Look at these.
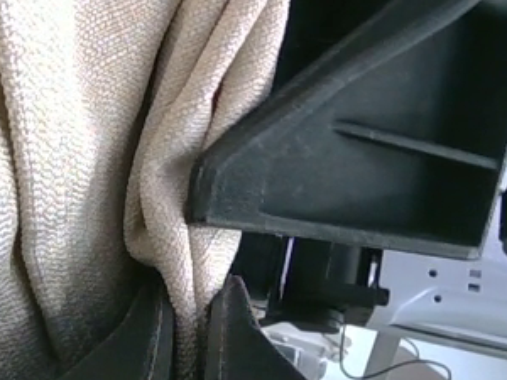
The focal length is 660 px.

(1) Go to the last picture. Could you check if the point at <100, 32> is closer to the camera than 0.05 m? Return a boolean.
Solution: False
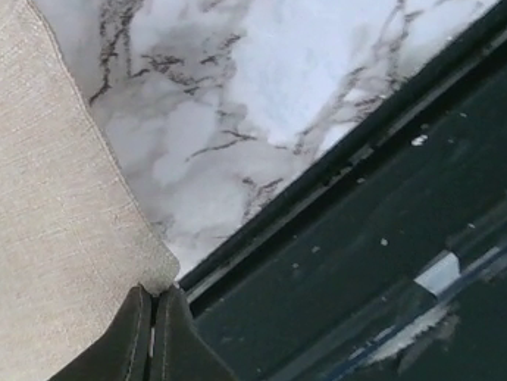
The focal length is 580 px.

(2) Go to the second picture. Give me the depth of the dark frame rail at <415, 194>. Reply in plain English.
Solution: The depth is 0.199 m.
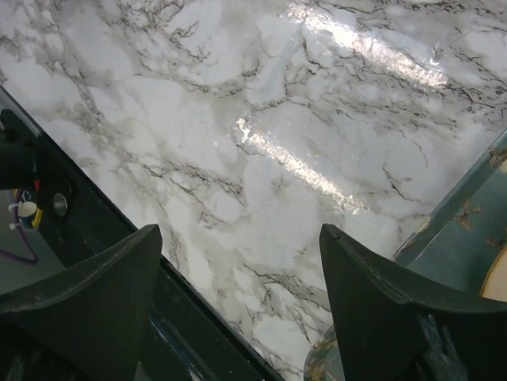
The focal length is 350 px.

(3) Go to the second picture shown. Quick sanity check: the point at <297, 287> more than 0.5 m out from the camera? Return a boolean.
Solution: False
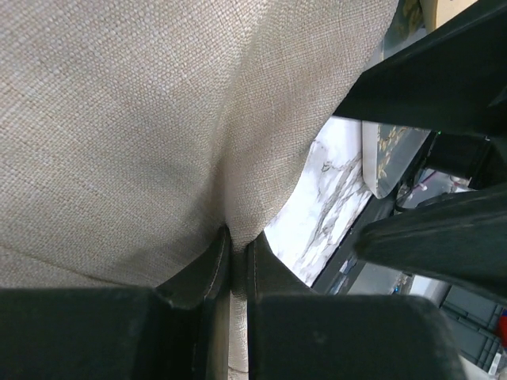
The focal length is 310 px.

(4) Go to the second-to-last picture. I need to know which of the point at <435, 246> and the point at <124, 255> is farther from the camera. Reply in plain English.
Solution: My answer is the point at <435, 246>.
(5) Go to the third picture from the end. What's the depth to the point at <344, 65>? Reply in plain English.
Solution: 0.173 m or so.
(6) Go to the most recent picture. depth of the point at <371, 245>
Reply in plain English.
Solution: Around 0.083 m.
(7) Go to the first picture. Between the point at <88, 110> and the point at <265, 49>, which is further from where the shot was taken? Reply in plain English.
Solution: Farther: the point at <265, 49>
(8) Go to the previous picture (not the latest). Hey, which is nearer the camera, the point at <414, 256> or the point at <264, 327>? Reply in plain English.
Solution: That would be the point at <414, 256>.
